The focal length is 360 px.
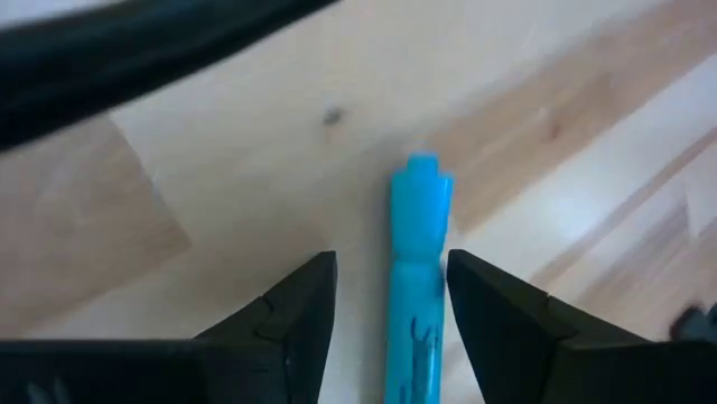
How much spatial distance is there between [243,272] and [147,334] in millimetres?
25

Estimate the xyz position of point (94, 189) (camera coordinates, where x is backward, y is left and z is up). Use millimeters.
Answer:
(-73, 54, 3)

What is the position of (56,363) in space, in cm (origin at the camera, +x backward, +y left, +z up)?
(-3.5, 3.0, -1.6)

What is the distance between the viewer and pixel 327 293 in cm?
8.8

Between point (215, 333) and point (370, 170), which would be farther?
point (370, 170)

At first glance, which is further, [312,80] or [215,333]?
[312,80]

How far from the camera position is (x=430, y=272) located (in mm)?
96

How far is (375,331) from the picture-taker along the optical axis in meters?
0.111

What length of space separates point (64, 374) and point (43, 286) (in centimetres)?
5.0

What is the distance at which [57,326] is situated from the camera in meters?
0.074

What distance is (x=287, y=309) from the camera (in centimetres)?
6.9

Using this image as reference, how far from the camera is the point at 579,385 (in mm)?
53

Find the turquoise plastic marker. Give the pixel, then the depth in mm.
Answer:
(418,279), 95 mm

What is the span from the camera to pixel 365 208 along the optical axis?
101 millimetres

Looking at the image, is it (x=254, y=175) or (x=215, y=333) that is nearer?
(x=215, y=333)

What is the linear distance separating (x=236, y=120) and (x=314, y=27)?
0.097ft

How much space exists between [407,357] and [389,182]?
48 mm

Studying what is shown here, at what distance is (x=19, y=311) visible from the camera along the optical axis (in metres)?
0.072
